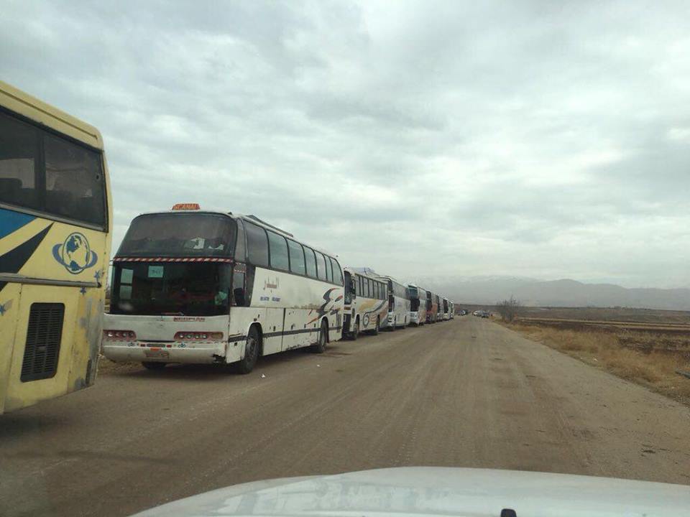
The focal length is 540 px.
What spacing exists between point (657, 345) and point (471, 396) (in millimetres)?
29601

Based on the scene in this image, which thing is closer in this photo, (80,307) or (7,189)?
(7,189)

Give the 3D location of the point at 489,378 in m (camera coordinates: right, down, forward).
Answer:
(3.26, 2.71, 12.23)

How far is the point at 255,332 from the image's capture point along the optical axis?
1185 centimetres

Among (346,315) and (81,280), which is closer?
(81,280)

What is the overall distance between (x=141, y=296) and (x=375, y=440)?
6.12 meters

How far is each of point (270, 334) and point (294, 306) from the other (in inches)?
68.3

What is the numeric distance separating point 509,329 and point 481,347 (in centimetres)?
2874

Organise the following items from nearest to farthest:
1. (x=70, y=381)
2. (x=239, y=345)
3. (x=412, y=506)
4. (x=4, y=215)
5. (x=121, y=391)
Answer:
1. (x=412, y=506)
2. (x=4, y=215)
3. (x=70, y=381)
4. (x=121, y=391)
5. (x=239, y=345)

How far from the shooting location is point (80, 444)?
5676 mm

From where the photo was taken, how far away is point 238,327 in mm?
10711

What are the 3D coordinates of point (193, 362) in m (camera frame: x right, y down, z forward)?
(-2.84, 1.95, 10.22)

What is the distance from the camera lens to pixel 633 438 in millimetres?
7023

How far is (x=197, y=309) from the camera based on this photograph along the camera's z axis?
403 inches

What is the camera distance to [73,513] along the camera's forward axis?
12.6ft

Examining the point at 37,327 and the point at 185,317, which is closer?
the point at 37,327

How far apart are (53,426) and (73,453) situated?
4.48ft

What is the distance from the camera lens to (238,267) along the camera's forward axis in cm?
1066

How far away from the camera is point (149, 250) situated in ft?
34.9

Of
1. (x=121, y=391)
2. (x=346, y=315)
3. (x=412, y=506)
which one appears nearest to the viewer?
(x=412, y=506)

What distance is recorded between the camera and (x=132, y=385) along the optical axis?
9.55 meters

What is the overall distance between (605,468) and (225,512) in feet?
15.1

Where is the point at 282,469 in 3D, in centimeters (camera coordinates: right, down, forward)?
(-56, 192, 494)
